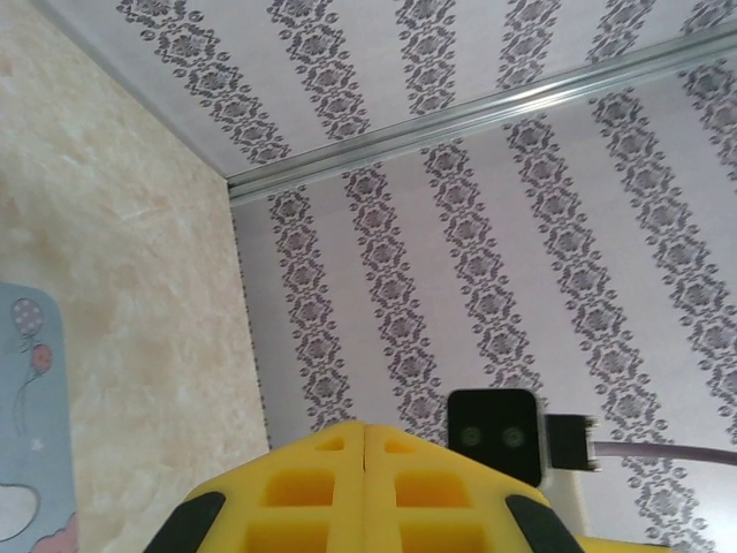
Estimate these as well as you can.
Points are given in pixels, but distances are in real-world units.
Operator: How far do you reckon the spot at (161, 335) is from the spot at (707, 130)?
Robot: Best guess: 0.783 meters.
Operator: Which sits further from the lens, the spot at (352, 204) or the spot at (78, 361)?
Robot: My answer is the spot at (352, 204).
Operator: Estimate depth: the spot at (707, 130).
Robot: Somewhere near 0.657 meters.
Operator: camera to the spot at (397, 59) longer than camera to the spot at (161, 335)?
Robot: Yep
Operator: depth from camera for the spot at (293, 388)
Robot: Depth: 0.688 meters.
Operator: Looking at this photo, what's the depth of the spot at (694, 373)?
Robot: 0.593 meters from the camera.
